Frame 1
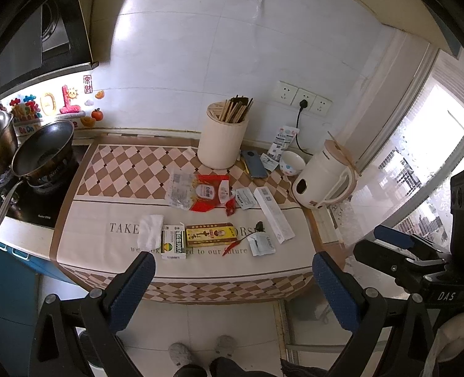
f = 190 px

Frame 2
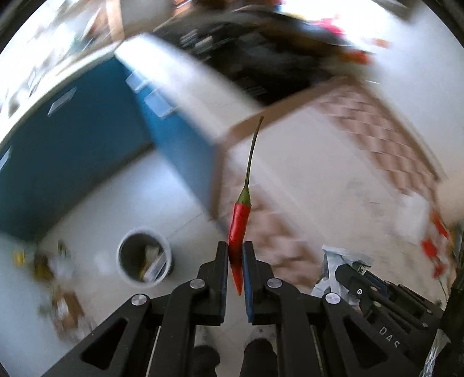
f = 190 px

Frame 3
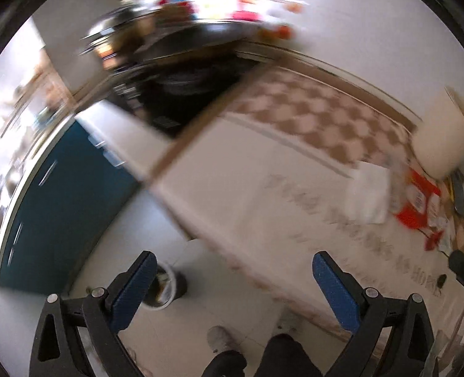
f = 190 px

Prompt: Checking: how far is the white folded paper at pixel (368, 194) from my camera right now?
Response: ~28.2 centimeters

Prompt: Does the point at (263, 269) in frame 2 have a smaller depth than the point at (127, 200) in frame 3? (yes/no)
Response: yes

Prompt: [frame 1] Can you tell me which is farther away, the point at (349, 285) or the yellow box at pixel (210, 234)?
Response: the yellow box at pixel (210, 234)

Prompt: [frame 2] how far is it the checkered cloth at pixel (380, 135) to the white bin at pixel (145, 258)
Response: ~109.6 centimeters

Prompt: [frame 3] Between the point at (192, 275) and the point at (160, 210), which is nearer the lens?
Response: the point at (192, 275)

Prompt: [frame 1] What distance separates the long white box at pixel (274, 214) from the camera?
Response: ~59.8 centimeters

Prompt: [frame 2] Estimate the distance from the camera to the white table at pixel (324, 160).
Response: ~31.5 centimeters

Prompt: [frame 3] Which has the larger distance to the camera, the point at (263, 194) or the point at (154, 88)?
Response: the point at (154, 88)

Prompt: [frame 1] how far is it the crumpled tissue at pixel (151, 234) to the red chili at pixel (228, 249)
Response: ~22.4 centimeters

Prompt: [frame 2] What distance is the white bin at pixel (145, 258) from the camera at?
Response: ~83.9 centimeters

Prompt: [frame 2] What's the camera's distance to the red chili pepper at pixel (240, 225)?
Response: ~10.2 centimeters

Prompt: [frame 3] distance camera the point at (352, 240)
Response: ~24.9 centimeters

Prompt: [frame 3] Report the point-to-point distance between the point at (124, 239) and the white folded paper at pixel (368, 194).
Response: ~134.9 centimeters

